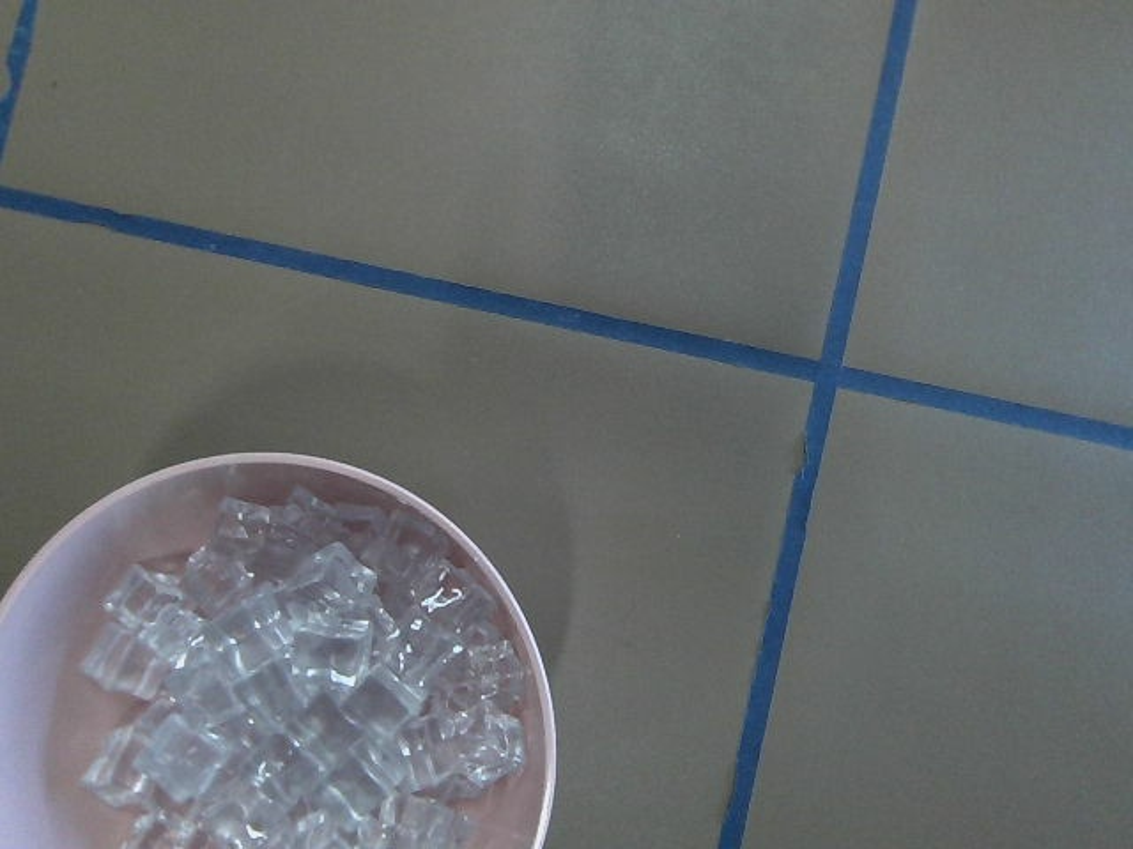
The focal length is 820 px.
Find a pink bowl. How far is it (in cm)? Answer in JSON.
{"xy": [57, 717], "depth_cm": 31.3}
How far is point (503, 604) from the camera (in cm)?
28.1
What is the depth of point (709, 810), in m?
0.363
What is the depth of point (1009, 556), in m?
0.368
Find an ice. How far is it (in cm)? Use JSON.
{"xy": [144, 591], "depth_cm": 32.2}
